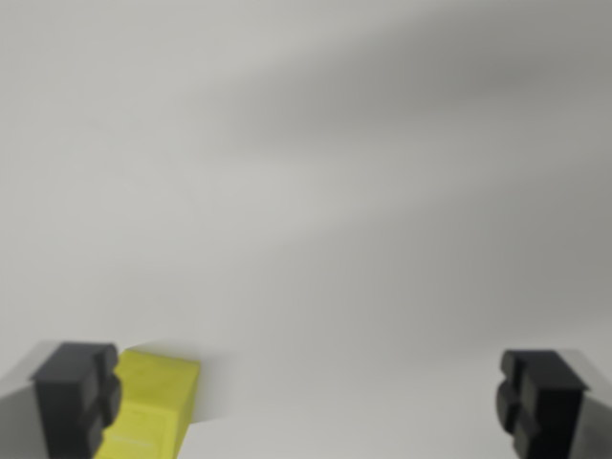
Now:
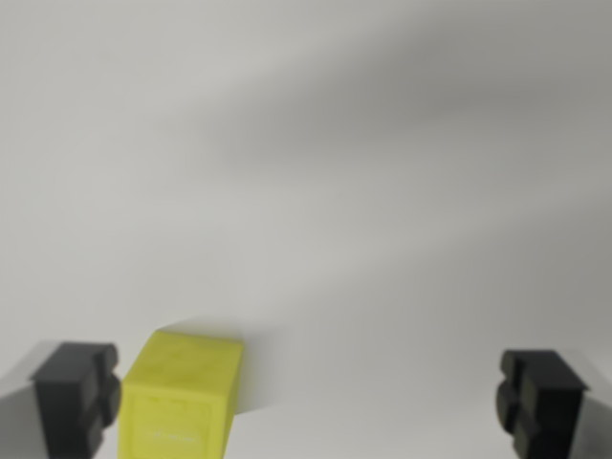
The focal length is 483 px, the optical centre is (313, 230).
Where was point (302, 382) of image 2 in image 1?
[249, 398]
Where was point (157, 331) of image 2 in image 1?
[126, 350]
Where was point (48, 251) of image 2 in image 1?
[36, 277]
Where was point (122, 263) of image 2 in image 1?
[99, 291]
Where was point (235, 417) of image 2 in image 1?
[190, 426]
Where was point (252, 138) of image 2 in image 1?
[214, 194]
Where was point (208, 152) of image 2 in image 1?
[177, 204]
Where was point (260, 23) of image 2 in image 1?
[224, 104]
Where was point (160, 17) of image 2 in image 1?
[141, 94]
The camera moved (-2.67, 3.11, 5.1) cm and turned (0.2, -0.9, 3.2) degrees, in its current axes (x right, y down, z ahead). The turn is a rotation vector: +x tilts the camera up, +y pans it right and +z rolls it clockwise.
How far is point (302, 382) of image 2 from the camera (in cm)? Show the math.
Same point in image 1: (249, 398)
Lens distortion: small
Without the rotation = (249, 398) rotated by (-0.2, 0.9, -3.2) degrees = (266, 403)
Parallax in x = 266 - 302 = -36 px
Pixels from centre = 266 - 313 = -47 px
Depth = (focal length * move right - pixels from centre * move ahead) / parallax = (483 * (-2.67) - (-47) * 5.1) / (-36) = (-1289.61 - (-239.7)) / (-36) = -1049.91 / (-36) = 29.2 cm
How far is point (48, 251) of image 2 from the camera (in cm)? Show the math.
Same point in image 1: (36, 277)
Lens distortion: small
Without the rotation = (36, 277) rotated by (-0.2, 0.9, -3.2) degrees = (49, 293)
Parallax in y = 293 - 251 = 42 px
Pixels from centre = 293 - 230 = 63 px
Depth = (focal length * move down - pixels from centre * move ahead) / parallax = (483 * 3.11 - 63 * 5.1) / 42 = (1502.13 - 321.3) / 42 = 1180.83 / 42 = 28.1 cm
